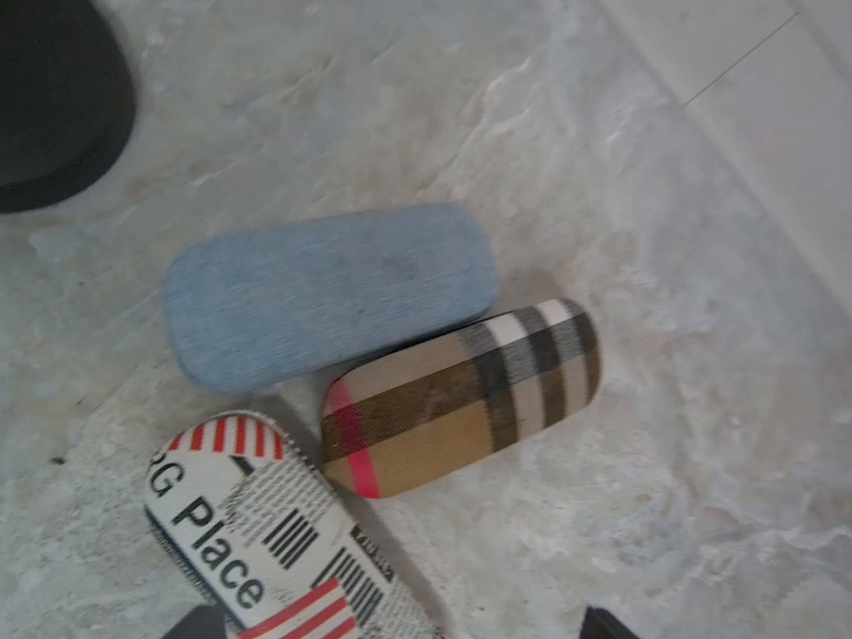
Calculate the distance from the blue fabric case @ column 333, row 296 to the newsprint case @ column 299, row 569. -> 4.1 inches
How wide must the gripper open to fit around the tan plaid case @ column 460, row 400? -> 2.3 inches
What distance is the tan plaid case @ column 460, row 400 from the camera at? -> 7.9 inches
